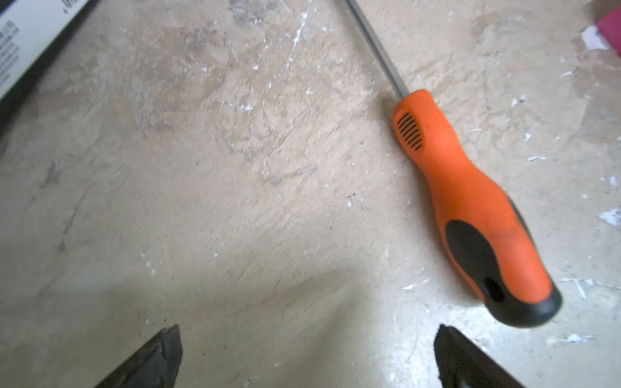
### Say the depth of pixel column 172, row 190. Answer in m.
Looks like 0.134 m.

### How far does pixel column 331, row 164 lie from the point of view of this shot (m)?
0.142 m.

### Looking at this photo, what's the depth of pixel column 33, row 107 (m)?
Close to 0.136 m.

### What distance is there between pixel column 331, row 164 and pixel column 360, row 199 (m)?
I'd say 0.023 m.

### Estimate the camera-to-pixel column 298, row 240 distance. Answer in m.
Somewhere near 0.134 m.

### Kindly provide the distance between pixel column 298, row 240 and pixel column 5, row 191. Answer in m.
Roughly 0.143 m.

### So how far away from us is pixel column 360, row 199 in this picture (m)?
Pixel column 360, row 199 sits about 0.140 m away.

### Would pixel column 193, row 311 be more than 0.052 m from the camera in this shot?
yes

